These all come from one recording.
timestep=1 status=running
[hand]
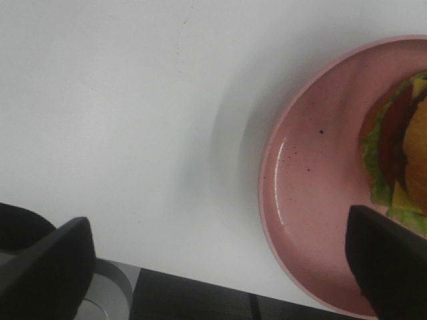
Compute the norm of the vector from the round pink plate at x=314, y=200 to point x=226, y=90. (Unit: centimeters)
10.7
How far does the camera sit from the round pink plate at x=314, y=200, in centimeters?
25.5
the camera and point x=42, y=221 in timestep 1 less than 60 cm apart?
Yes
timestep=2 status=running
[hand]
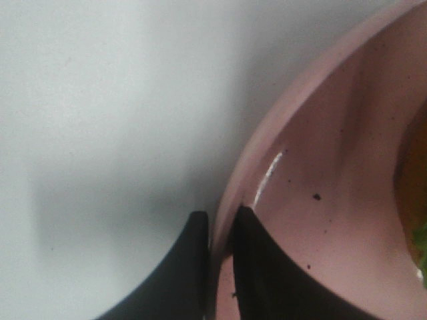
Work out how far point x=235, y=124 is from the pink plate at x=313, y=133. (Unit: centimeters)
2.8
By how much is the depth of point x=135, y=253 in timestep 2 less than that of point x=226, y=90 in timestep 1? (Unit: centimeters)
12.6
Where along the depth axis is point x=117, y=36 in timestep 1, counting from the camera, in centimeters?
23.2
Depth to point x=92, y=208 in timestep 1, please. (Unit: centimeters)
25.2
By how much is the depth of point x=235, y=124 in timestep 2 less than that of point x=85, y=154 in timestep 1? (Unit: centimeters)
13.7
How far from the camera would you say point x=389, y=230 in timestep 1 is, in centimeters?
9.8
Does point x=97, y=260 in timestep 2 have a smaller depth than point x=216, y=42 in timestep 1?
Yes
